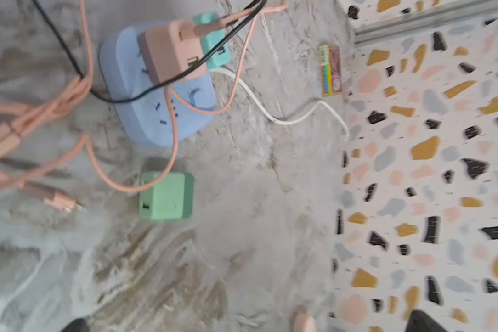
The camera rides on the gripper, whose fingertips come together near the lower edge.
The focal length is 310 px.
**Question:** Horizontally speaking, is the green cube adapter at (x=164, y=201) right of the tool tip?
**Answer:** No.

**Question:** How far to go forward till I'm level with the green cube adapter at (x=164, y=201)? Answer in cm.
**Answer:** 16.8 centimetres.

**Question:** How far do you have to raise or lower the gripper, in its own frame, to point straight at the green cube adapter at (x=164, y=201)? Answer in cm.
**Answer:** 7.1 centimetres down.

